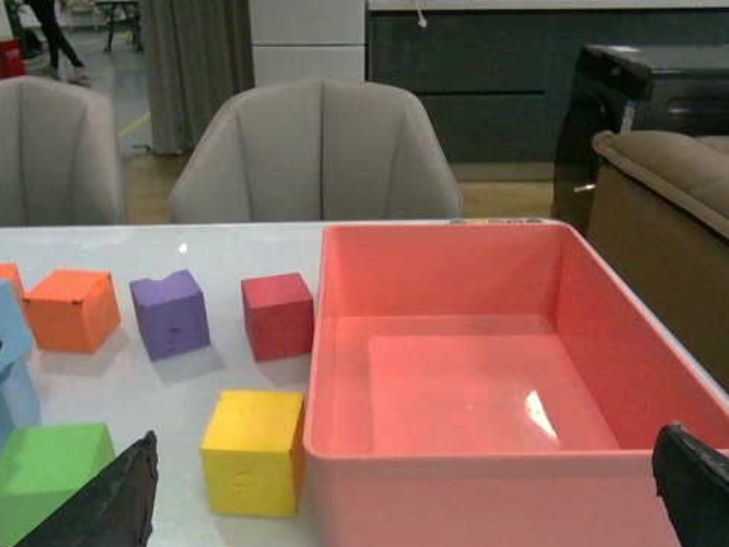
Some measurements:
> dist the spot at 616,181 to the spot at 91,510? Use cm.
174.9 cm
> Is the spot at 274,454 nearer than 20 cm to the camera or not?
No
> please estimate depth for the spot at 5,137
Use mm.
1041 mm
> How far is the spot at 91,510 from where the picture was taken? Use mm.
76 mm
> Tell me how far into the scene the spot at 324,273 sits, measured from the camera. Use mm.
506 mm
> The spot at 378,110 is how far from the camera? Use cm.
104.1 cm
